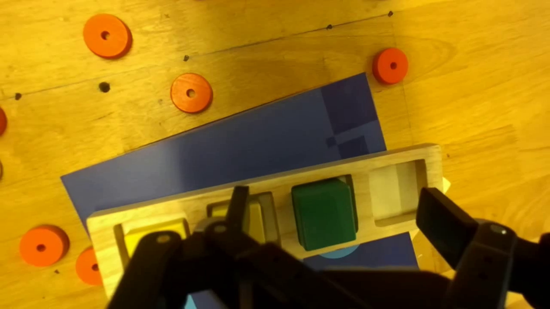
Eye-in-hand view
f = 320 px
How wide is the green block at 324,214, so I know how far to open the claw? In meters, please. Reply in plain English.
To grasp the green block at 324,214, the gripper must open about 0.036 m.
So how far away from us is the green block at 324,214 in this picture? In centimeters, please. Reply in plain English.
The depth of the green block at 324,214 is 18.2 cm.
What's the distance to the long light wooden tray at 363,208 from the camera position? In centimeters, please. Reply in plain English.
The long light wooden tray at 363,208 lies at roughly 20.3 cm from the camera.
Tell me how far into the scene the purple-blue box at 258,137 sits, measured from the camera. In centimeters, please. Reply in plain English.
The range from the camera to the purple-blue box at 258,137 is 19.3 cm.
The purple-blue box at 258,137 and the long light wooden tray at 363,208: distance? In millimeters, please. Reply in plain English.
A string stretched from the purple-blue box at 258,137 to the long light wooden tray at 363,208 would measure 82 mm.
